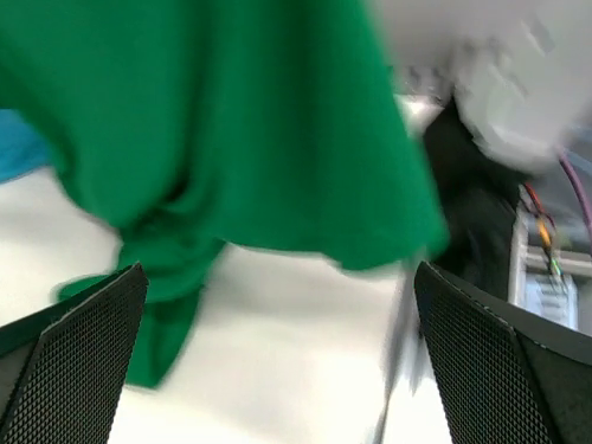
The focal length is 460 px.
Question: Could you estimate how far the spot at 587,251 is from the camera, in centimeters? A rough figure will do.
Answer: Looks like 39 cm.

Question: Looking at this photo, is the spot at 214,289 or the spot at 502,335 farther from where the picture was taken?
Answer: The spot at 214,289 is the farther one.

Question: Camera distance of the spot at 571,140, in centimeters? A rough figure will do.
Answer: Estimated at 46 cm.

